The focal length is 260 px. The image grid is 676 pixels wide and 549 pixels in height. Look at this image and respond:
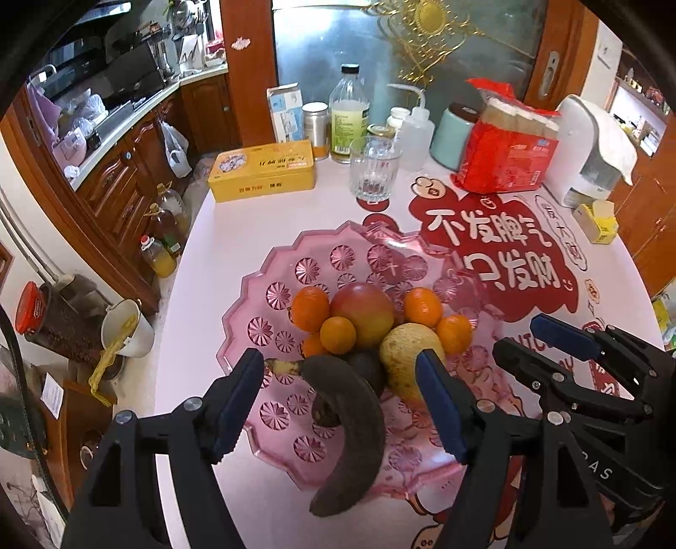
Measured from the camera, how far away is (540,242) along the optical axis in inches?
15.14

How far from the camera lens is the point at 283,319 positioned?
0.269 metres

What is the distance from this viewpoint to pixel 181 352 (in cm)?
27.4

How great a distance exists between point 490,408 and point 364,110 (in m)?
0.466

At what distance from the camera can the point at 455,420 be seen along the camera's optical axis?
7.0 centimetres

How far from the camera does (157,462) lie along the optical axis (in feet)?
0.650

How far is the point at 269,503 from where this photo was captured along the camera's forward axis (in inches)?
7.55

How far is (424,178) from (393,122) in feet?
0.431

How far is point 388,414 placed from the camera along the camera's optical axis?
0.239 meters

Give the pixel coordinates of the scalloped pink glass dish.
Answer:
[254, 338]

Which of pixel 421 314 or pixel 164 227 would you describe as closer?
pixel 421 314

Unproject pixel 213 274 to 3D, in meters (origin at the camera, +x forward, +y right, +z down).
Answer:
(0.334, -0.172, -0.017)

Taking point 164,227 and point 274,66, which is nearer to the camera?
point 274,66

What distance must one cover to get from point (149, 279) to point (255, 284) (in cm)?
120.9

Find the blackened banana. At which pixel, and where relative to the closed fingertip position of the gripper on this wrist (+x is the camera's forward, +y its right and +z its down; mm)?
[351,422], offset (37, 11, 63)

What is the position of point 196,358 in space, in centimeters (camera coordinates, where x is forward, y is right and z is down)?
(27.2, -16.8, 8.7)

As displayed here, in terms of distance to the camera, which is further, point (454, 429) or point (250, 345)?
point (250, 345)

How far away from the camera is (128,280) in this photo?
0.868 m

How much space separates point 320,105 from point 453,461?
54.8 centimetres
